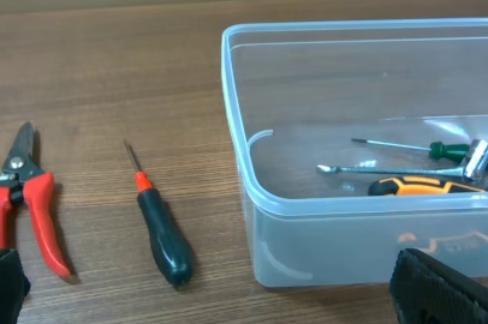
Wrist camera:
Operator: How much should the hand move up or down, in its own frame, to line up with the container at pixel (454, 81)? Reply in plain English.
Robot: Go 43 millimetres down.
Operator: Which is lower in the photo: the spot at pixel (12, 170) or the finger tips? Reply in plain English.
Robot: In the photo, the finger tips appear lower than the spot at pixel (12, 170).
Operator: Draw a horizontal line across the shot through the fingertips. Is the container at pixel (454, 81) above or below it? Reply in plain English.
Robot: In the shot, the container at pixel (454, 81) is above the fingertips.
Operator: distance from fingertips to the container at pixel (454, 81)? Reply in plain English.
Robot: About 347 millimetres.
